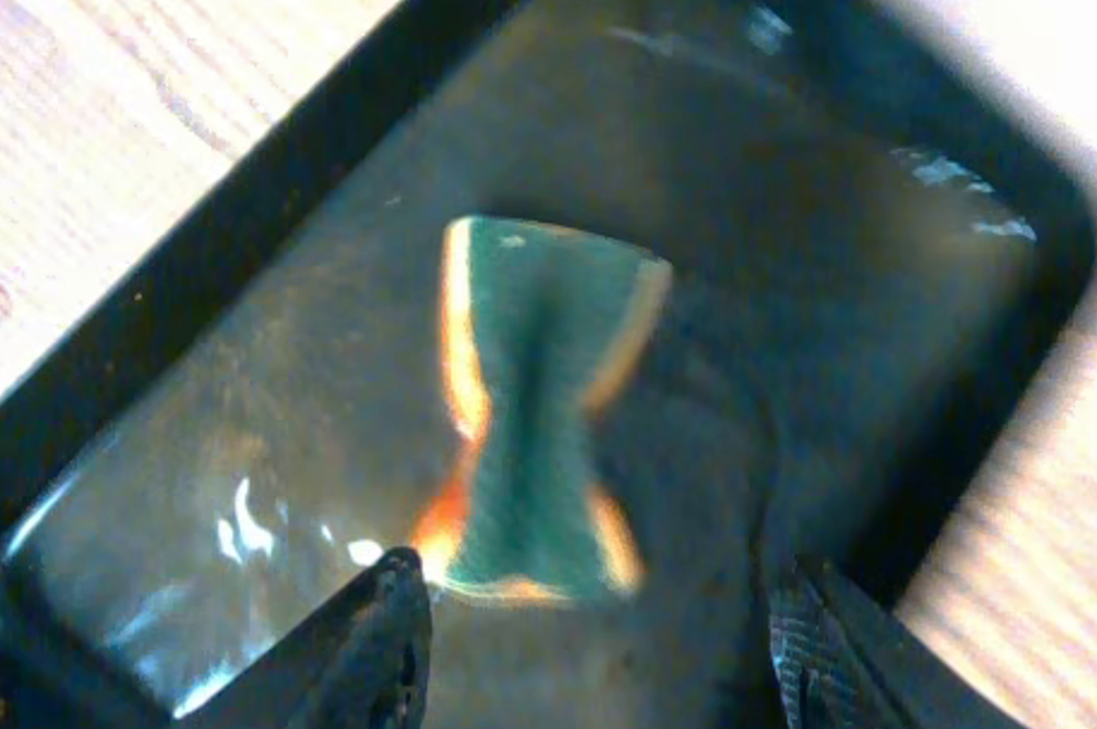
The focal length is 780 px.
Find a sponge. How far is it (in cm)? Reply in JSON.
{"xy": [555, 291], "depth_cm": 18.9}
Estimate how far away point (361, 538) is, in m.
0.201
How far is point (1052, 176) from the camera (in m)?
0.215
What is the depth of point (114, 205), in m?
0.204
